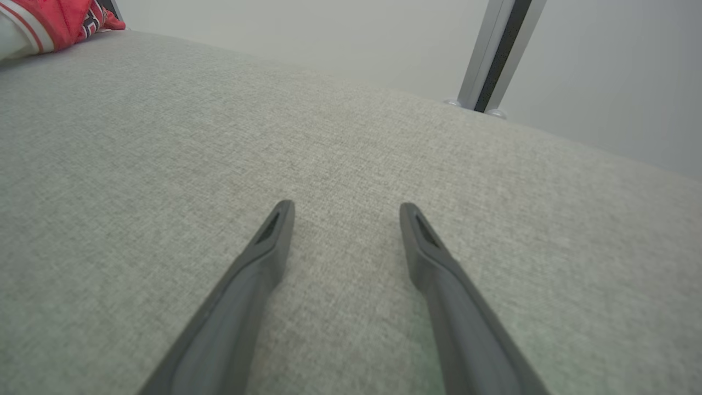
Euclidean distance pixel column 611, row 53 to the metal post at pixel column 491, row 48 (inches): 6.1
the metal post at pixel column 491, row 48 depth from viewpoint (inches): 16.4
pixel column 405, row 170 vs pixel column 445, row 261 farther: pixel column 405, row 170
depth reading for pixel column 329, row 266 (inches): 3.7
